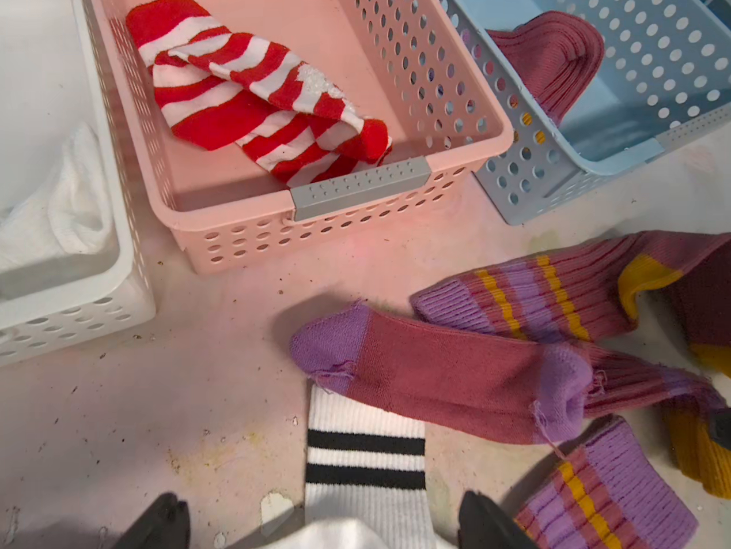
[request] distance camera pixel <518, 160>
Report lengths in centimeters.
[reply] 28.5 centimeters.
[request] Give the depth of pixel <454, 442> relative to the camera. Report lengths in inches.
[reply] 10.0 inches.
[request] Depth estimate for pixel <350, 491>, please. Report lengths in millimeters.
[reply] 222 millimeters.
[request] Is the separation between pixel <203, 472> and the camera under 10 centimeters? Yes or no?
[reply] No.
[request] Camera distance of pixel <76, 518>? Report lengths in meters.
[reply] 0.185 meters.
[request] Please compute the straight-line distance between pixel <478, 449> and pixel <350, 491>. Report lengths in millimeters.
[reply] 88 millimeters.
